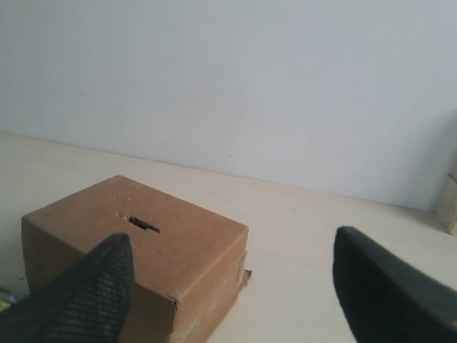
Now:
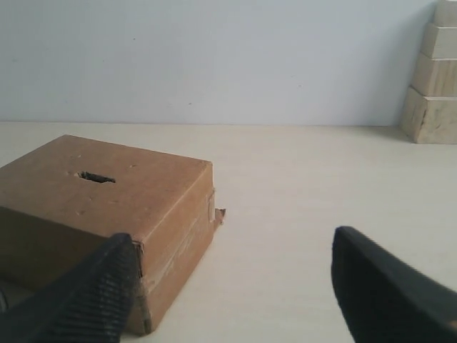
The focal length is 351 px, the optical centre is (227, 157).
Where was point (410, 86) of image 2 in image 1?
[448, 175]
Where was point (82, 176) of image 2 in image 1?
[130, 220]
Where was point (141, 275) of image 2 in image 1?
[171, 331]
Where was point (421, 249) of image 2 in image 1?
out of view
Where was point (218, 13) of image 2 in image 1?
[271, 81]
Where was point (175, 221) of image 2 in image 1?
[208, 281]
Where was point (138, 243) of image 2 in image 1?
[175, 300]
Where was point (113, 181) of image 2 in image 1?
[158, 230]
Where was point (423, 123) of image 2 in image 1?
out of view
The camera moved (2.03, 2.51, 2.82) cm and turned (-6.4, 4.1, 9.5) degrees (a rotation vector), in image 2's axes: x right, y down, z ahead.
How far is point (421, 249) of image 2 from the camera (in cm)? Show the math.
Match in image 1: out of view, so can't triangulate
Depth by eye ≈ 39.3 cm
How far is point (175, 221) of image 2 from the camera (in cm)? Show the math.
Match in image 1: (208, 281)
Lens distortion: small
Corrected for the turn = (208, 281) rotated by (6.4, -4.1, -9.5) degrees = (201, 242)
Shift in x = 201 − 175 = 26 px
Pixels from centre = 201 − 227 = -26 px
Depth = (focal length × move right − pixels from centre × move ahead) ÷ shift = (351 × 2.03 − (-26) × 2.82) ÷ 26 = (712.53 − (-73.32)) ÷ 26 = 785.85 ÷ 26 = 30.2 cm
